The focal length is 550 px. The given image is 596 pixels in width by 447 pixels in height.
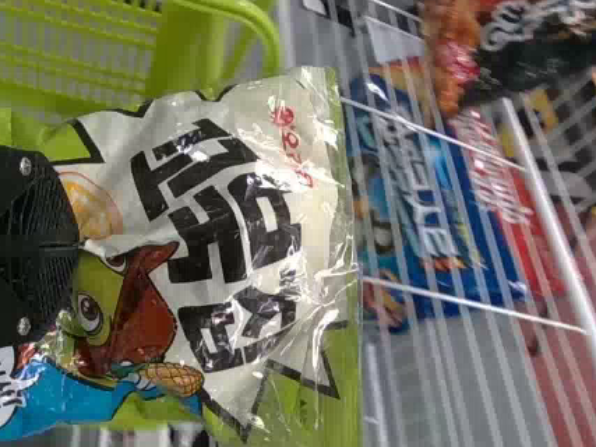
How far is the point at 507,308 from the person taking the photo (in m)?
0.448

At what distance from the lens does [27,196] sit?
14.2 cm

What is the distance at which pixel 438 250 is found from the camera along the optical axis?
1.567 feet

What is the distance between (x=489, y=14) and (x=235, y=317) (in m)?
0.416

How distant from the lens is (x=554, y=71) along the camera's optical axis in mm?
461

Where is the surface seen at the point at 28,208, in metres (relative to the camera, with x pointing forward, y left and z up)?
(0.143, 0.072, 0.004)

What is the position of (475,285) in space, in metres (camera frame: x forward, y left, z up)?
(0.461, -0.145, -0.052)

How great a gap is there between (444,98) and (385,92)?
0.065 metres

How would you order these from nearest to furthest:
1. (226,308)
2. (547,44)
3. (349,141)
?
(226,308), (547,44), (349,141)

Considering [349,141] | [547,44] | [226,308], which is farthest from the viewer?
[349,141]

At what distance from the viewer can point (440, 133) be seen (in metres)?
0.511

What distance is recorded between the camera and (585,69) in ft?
1.495

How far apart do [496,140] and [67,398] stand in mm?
470

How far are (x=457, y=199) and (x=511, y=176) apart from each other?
6.1 cm

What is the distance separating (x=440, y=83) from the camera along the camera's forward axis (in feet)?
1.646

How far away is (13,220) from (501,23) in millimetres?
449

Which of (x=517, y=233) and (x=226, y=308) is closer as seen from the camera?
(x=226, y=308)

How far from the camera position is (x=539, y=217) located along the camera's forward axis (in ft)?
1.620

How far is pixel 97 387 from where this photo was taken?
17.6 centimetres

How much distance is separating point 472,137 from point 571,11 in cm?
12.9

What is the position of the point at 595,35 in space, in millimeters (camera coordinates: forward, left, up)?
(438, -227, 144)
